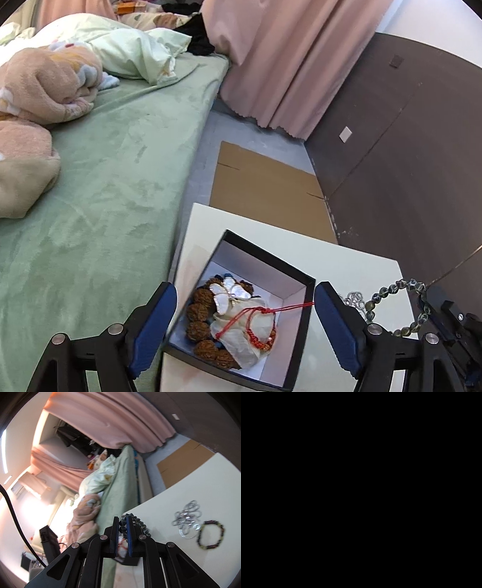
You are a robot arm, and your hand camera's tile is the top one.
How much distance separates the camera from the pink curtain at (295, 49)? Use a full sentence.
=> The camera is separated from the pink curtain at (295, 49) by 1150 mm.
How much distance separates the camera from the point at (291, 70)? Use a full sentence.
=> The camera is separated from the point at (291, 70) by 1239 mm.
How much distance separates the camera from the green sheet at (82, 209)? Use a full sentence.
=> The camera is separated from the green sheet at (82, 209) by 209 mm.
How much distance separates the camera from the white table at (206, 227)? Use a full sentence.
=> The camera is separated from the white table at (206, 227) by 263 mm.
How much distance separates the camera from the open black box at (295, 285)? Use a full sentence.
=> The camera is separated from the open black box at (295, 285) by 206 mm.
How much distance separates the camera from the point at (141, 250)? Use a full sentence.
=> The camera is separated from the point at (141, 250) by 212 mm.
